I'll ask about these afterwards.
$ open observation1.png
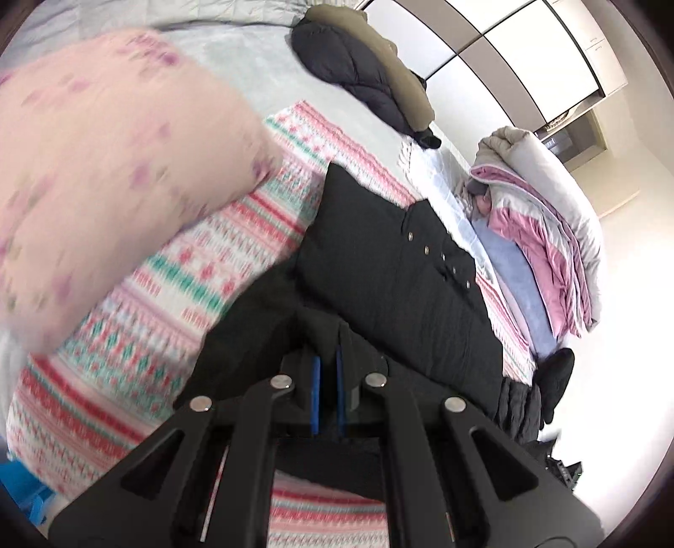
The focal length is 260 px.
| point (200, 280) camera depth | 0.23 m |
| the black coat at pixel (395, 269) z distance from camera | 0.35 m |
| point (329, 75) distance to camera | 0.56 m |
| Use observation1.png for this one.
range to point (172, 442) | 0.05 m |
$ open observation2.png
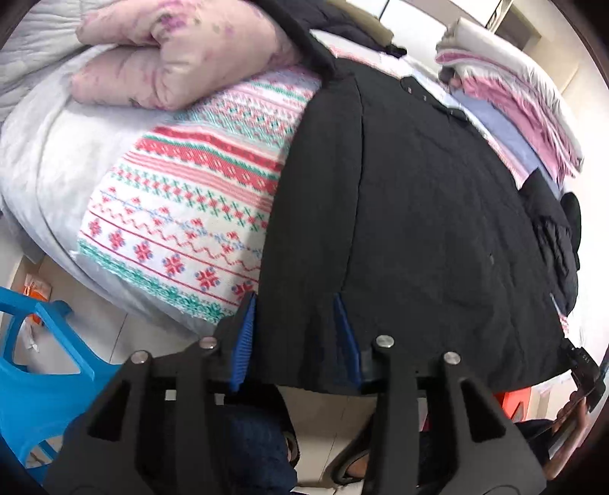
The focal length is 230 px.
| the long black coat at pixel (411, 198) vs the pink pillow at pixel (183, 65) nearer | The pink pillow |
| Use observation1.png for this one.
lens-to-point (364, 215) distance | 0.35 m |
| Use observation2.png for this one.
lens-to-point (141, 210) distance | 0.17 m |
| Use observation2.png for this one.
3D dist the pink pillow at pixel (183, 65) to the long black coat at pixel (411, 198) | 0.28 m |
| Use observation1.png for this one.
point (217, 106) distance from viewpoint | 0.18 m |
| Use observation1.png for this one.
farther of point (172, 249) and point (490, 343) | Point (490, 343) |
